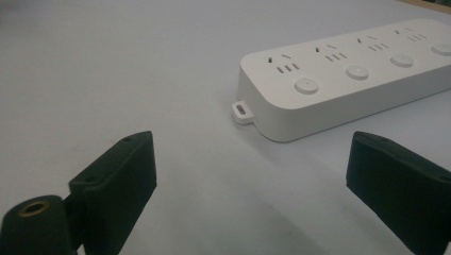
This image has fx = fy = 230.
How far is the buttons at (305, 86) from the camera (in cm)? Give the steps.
Real size: about 1.4 cm
Opposite edges: (295, 86), (317, 86)
Apparent size = 317 - 295 = 22 px
Depth = focal length * real size / apparent size = 230 * 1.4 / 22 = 14.6 cm
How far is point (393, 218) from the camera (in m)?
0.073
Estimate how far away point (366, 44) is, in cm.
18.7
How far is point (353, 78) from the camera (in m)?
0.156
